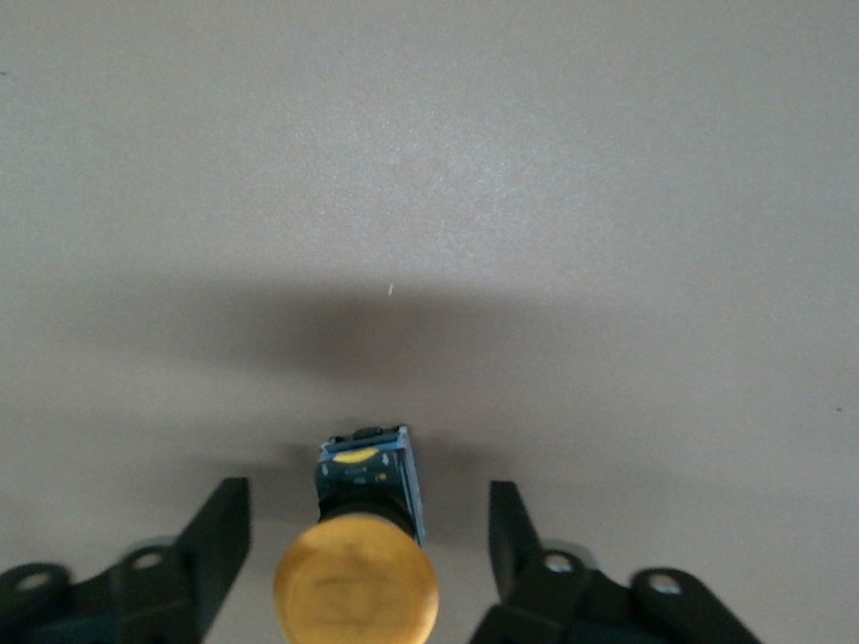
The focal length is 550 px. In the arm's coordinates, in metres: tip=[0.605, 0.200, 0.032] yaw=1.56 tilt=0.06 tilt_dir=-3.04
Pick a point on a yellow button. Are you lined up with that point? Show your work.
Yellow button: at (357, 585)
Going straight down, the gripper lands at: (373, 505)
Gap right in the image ~ -0.001 m
Gap up in the image ~ 0.000 m
Image right, in the arm's axes = (cos(yaw), sin(yaw)) = (cos(1.56), sin(1.56)) = (0.011, 1.000)
Image up, in the arm's axes = (-sin(yaw), cos(yaw)) = (-1.000, 0.011)
Move = gap right * image right + gap up * image up = -0.001 * (0.011, 1.000) + 0.000 * (-1.000, 0.011) = (0.000, -0.001) m
New position = tip + move = (0.605, 0.200) + (0.000, -0.001) = (0.605, 0.199) m
Length of the move = sqrt(0.000**2 + (-0.001)**2) = 0.001 m
Lined up (within 0.02 m)? 0.001 < 0.02, so yes
